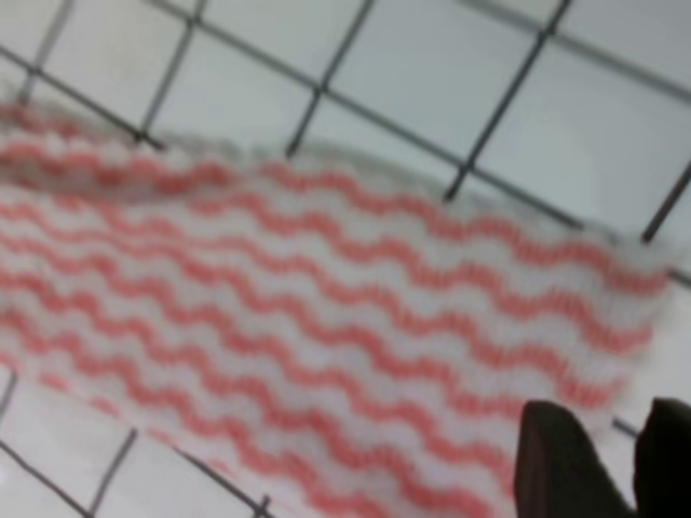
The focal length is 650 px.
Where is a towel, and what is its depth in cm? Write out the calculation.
Pixel: (325, 313)
Endpoints: (263, 473), (342, 172)
Size in the image = √((342 - 263)² + (473 - 172)²) = 311 px
True size ≈ 9.4 cm
Distance = focal length × true size / size in the image = 650 × 9.4 / 311 = 19.6 cm
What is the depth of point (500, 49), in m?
0.181
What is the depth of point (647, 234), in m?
0.171
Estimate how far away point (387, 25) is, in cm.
18.9
